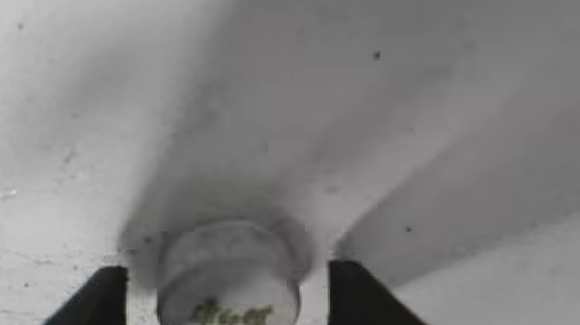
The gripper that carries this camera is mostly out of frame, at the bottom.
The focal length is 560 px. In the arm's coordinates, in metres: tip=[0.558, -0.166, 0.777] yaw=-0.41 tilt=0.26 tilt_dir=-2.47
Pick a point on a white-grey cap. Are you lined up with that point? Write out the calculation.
White-grey cap: at (228, 302)
Spot straight below the gripper: (228, 309)
Gap right in the image ≈ 0.001 m
Gap up in the image ≈ 0.016 m
Image right, in the arm's axes = (cos(yaw), sin(yaw)) = (cos(-0.41), sin(-0.41)) = (0.917, -0.399)
Image up, in the arm's axes = (-sin(yaw), cos(yaw)) = (0.399, 0.917)
Move = gap right * image right + gap up * image up = 0.001 * (0.917, -0.399) + 0.016 * (0.399, 0.917) = (0.007, 0.014) m
New position = tip + move = (0.558, -0.166) + (0.007, 0.014) = (0.565, -0.152) m
Length of the move = sqrt(0.007^2 + 0.014^2) = 0.016 m
Lined up (within 0.02 m)? 0.016 < 0.02, so yes
